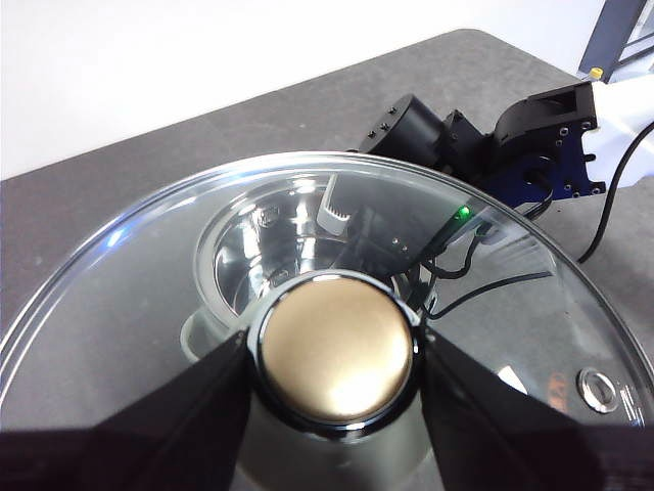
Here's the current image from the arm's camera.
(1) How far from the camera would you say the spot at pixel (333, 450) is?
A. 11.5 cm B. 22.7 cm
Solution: A.
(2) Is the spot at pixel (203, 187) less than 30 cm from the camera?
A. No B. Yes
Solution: B.
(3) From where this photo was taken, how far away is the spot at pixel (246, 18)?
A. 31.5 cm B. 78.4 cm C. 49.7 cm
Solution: B.
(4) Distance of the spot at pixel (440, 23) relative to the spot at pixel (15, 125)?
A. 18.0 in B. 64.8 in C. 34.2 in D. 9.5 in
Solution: C.
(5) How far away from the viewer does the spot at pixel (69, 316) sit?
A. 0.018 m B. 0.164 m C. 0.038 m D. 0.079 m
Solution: B.
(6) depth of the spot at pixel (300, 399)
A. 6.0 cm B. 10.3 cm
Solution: B.
